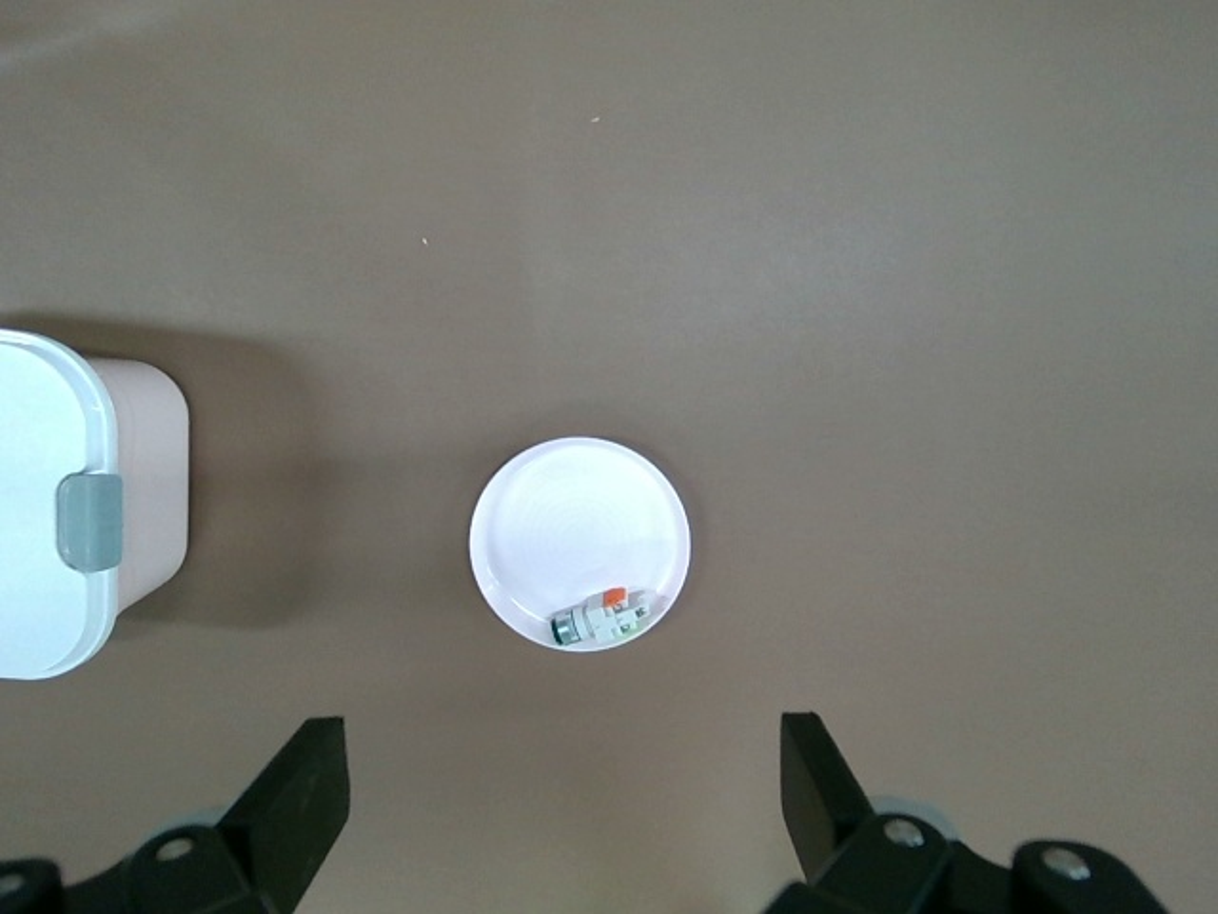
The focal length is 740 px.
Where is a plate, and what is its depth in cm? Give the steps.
Pixel: (577, 518)
Endpoints: (471, 545), (689, 545)
Apparent span = 689 - 471 = 218 px
Actual span ~ 18.4 cm
Distance = focal length * actual span / apparent span = 740 * 18.4 / 218 = 62.5 cm
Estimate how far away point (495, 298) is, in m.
0.603
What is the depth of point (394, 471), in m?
0.627
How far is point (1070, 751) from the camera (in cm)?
64.7
